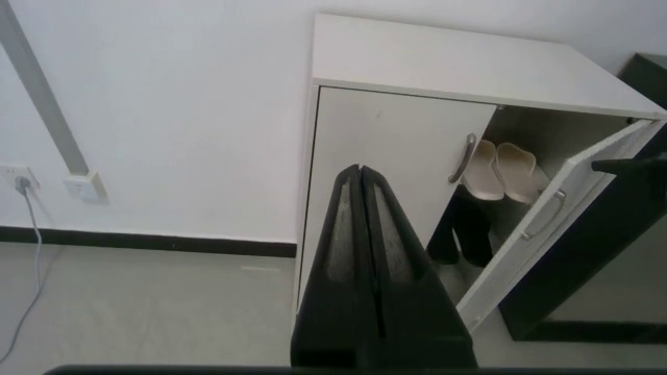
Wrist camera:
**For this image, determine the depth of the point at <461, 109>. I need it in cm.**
roughly 48 cm

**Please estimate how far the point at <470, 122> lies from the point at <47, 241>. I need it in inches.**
roughly 51 in

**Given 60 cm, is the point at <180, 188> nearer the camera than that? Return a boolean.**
false

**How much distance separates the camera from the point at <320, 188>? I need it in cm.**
roughly 56 cm

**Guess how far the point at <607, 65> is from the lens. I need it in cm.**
roughly 75 cm

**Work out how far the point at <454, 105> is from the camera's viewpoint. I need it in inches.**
roughly 19 in

